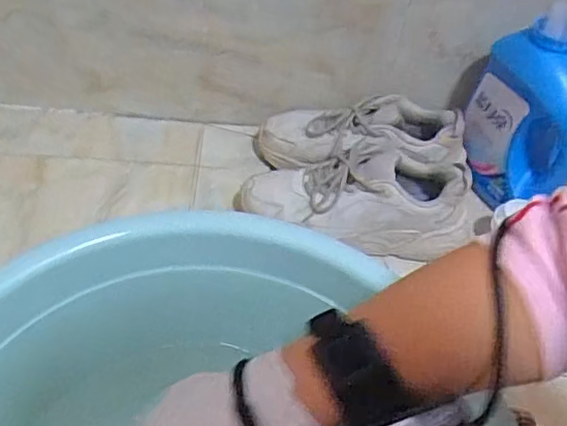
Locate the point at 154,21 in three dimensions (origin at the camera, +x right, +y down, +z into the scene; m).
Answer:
(-0.166, -0.245, 0.745)

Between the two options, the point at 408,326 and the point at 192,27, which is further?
the point at 192,27

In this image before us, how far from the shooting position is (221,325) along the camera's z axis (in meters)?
0.578

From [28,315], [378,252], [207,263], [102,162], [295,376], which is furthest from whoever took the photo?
[102,162]

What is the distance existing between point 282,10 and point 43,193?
38.8 cm

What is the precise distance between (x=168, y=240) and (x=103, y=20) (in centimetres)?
38.4

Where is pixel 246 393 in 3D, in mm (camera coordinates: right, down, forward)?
(-20, 98, 319)

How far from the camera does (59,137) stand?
2.714ft

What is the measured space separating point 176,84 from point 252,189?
212 mm

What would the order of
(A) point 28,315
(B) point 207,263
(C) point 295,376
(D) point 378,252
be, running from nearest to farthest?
(C) point 295,376, (A) point 28,315, (B) point 207,263, (D) point 378,252

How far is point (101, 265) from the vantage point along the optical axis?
0.497m

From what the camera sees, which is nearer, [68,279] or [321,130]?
[68,279]

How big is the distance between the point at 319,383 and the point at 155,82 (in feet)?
1.989

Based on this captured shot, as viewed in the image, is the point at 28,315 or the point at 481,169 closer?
the point at 28,315

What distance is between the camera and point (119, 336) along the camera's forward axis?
54.0 centimetres

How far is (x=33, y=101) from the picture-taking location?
2.729 feet

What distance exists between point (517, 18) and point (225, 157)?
1.373ft

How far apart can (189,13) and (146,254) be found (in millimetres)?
360

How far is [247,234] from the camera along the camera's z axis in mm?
518

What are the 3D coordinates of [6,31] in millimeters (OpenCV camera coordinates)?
(-363, -238, 753)

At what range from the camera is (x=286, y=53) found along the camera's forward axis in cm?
79.0

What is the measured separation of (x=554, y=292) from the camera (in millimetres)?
320

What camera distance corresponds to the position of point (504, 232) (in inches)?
13.34
